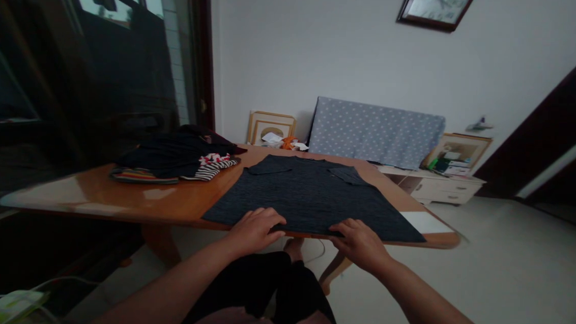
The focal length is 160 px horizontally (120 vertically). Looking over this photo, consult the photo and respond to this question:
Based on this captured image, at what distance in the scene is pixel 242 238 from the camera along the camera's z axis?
0.31 m

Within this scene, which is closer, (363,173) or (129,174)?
(129,174)

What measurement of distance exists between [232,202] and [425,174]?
82.39 inches

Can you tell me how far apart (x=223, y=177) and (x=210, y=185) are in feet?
0.23

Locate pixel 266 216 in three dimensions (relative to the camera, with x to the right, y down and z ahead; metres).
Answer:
(-0.047, 0.164, 0.377)

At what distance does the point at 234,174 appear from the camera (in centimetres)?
66.4

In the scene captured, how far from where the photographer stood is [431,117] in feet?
4.84

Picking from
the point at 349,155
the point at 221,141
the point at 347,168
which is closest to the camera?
the point at 221,141

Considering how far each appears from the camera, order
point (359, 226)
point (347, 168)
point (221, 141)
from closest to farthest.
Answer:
point (359, 226) < point (221, 141) < point (347, 168)

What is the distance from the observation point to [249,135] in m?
1.88

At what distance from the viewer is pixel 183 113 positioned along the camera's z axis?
60.12 inches

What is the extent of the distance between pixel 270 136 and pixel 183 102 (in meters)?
0.84

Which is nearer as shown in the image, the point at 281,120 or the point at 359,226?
the point at 359,226

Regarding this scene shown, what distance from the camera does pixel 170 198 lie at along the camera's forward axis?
1.626 feet

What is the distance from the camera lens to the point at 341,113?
145.9cm

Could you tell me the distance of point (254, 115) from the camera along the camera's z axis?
175.8cm

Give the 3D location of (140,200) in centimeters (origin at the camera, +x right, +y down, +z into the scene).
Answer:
(-41.4, 14.5, 49.3)

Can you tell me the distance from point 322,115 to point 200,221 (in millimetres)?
1398

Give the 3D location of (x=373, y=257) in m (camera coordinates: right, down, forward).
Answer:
(0.162, 0.237, 0.297)

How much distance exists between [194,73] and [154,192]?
1.33m

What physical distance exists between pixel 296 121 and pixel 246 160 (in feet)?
3.63

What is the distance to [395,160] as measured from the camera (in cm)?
175.7

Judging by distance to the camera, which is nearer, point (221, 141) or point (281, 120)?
point (221, 141)
